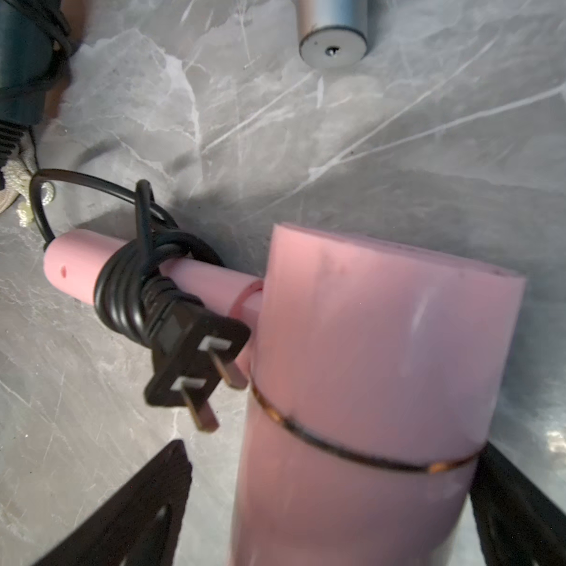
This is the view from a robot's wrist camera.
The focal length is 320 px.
**Question:** Specify the displacement of the fingertips to the plug seen at (197, 340), resolved along the gripper's left-right, up-down and forward-back axes.
**Answer:** Left by 34 millimetres, up by 37 millimetres, forward by 4 millimetres.

**Question:** how far do the fingers have to go forward to get to the grey microphone
**Answer:** Around 66 millimetres.

**Question:** how much do i slide the jaws over and up or down so they're lined up on the grey microphone
**Answer:** Right by 1 millimetre, up by 111 millimetres.

